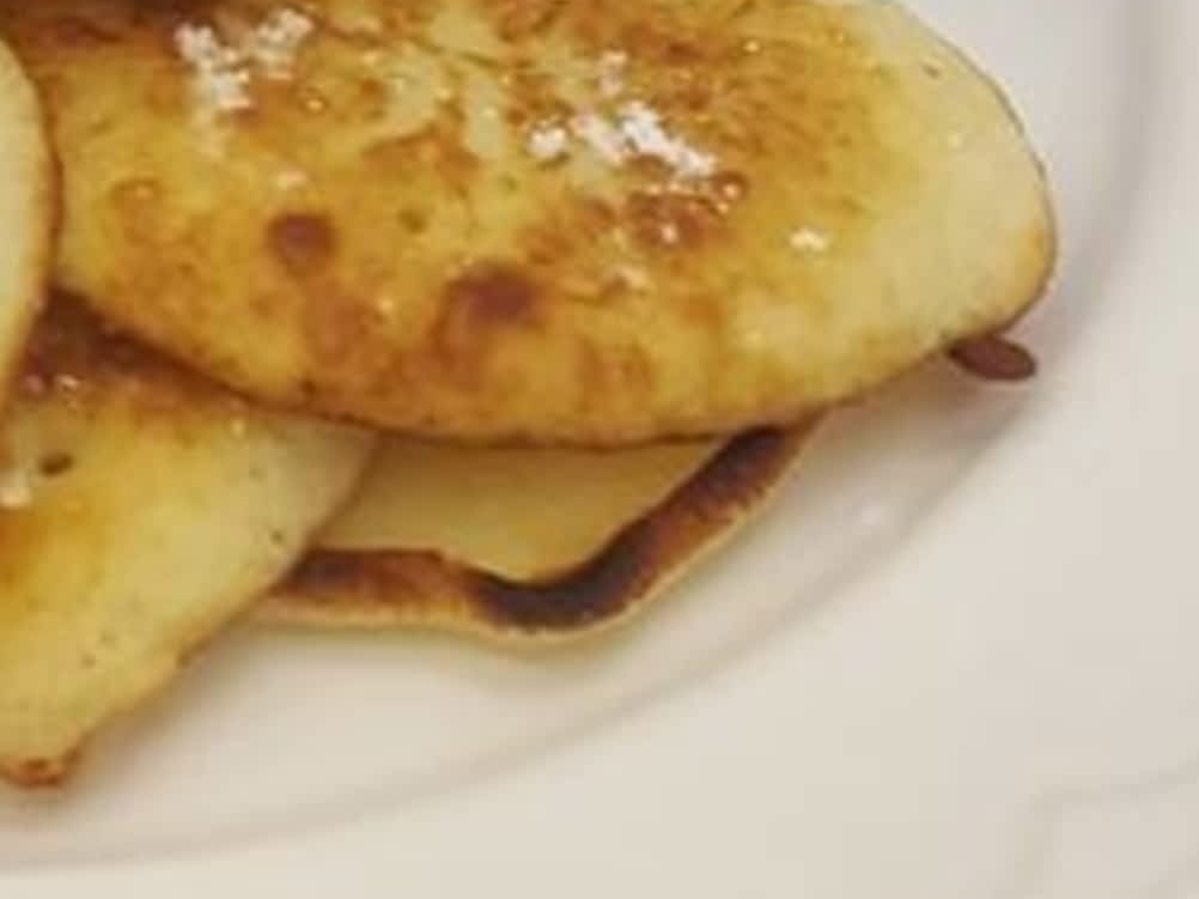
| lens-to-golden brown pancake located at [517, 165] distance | 35.4 cm |
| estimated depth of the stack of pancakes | 34.8 cm |
